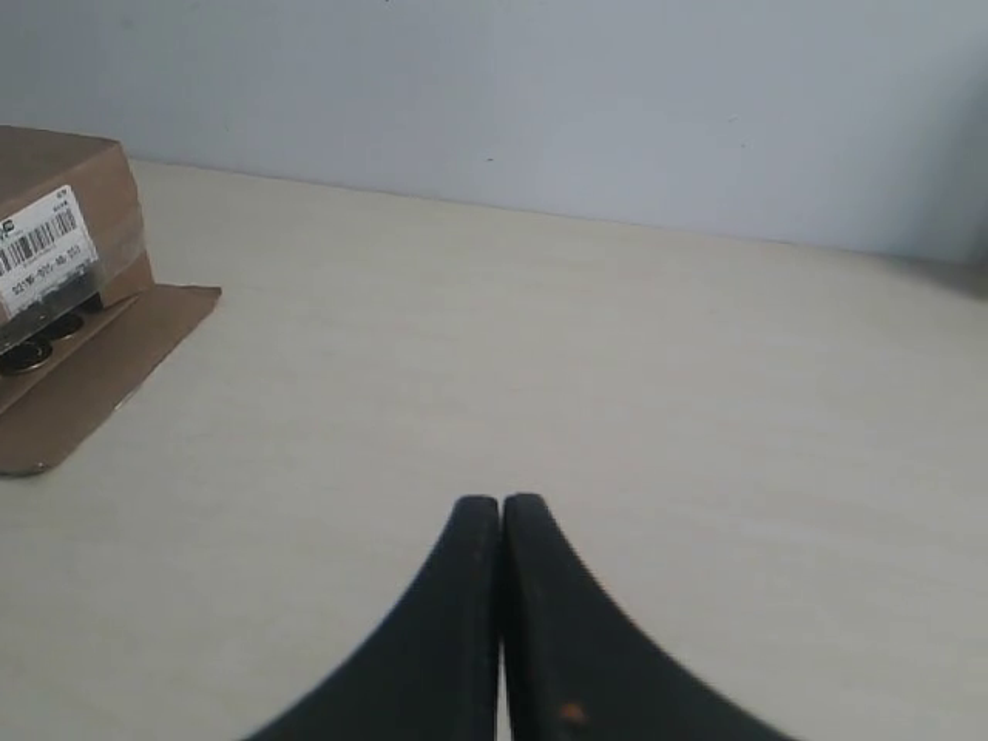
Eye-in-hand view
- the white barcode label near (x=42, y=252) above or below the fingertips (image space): above
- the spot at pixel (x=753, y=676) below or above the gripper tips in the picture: below
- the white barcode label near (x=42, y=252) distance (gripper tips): 38.7 centimeters
